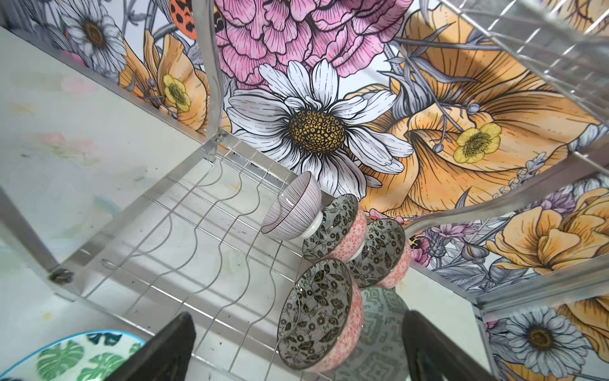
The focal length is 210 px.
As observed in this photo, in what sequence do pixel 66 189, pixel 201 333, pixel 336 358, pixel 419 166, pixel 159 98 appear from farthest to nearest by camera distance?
pixel 159 98 > pixel 419 166 > pixel 66 189 > pixel 201 333 > pixel 336 358

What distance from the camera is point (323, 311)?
0.284 m

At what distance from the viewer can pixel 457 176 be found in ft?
1.219

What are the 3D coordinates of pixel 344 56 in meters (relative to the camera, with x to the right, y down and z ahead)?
(0.067, -0.199, 0.310)

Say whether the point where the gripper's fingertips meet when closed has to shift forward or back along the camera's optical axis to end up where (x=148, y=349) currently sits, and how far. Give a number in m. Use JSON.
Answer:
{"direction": "back", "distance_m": 0.023}

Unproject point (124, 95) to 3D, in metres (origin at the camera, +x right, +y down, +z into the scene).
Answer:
(-0.356, -0.204, 0.435)

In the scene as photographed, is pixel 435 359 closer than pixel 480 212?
Yes

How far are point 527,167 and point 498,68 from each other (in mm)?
160

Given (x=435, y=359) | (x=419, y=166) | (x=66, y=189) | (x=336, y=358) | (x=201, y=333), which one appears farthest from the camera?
(x=419, y=166)

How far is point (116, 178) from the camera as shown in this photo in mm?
322

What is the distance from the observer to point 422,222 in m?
0.346

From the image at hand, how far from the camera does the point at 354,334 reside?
0.201m

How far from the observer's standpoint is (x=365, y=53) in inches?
11.86

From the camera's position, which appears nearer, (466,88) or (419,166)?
(466,88)

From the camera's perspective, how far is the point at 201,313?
0.881ft

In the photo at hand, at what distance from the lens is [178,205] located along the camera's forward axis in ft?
1.093

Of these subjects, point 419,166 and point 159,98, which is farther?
point 159,98

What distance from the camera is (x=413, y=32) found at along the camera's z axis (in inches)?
10.84

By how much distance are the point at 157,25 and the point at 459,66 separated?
1.536 feet

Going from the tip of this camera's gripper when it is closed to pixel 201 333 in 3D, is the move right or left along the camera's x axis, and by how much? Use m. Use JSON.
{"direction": "left", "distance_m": 0.115}

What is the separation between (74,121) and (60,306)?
11.09 inches

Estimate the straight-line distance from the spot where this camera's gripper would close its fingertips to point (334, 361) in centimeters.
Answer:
13.8

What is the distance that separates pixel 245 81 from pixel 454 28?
12.04 inches

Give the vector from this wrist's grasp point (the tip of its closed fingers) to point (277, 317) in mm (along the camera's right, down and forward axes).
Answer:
(-29, 103, 208)

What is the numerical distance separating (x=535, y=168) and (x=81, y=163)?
0.687 metres

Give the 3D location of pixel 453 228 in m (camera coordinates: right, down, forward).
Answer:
(0.322, 0.052, 0.440)

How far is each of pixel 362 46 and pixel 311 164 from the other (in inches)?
8.00
